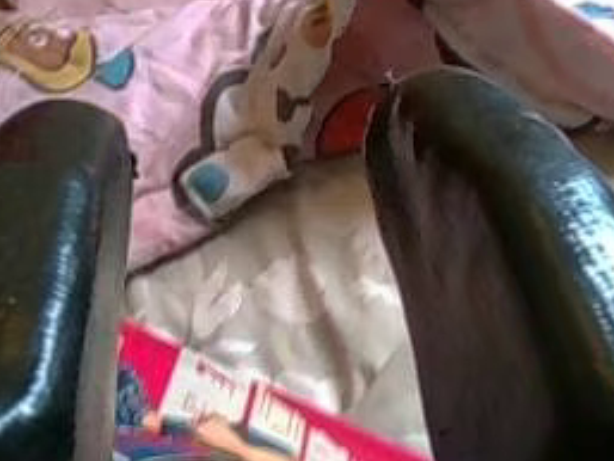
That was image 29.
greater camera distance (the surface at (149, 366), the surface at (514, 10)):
The surface at (514, 10)
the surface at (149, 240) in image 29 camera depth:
0.562 m
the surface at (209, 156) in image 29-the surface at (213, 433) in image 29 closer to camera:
The surface at (213, 433) in image 29
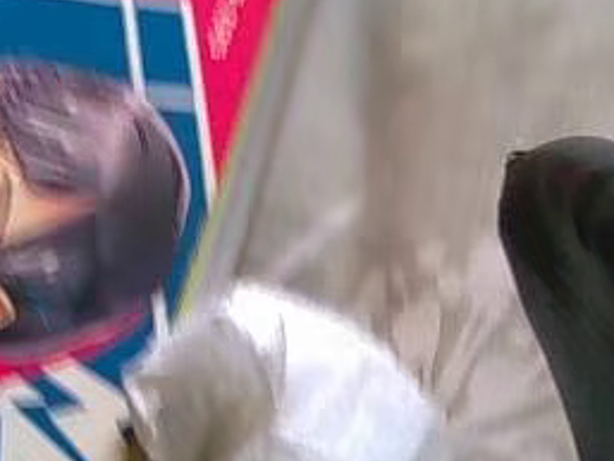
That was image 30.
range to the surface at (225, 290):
0.146 m
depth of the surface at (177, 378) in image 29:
0.487 m
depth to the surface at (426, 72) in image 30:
0.168 m
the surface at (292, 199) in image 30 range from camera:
0.154 m
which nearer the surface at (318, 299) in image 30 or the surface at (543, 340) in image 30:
The surface at (543, 340) in image 30
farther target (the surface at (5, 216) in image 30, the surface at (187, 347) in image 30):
The surface at (5, 216) in image 30
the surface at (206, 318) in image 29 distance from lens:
0.532 m
